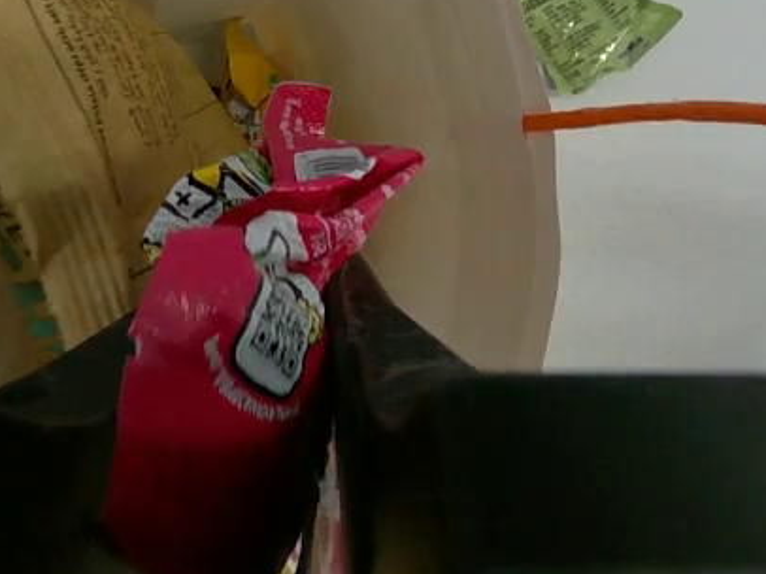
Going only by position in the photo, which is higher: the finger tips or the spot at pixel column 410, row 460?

the finger tips

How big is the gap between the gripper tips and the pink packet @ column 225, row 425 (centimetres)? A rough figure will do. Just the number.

7

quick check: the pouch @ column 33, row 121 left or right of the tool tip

left

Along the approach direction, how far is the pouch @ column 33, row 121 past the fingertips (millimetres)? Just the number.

15

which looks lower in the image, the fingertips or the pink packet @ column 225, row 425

the pink packet @ column 225, row 425

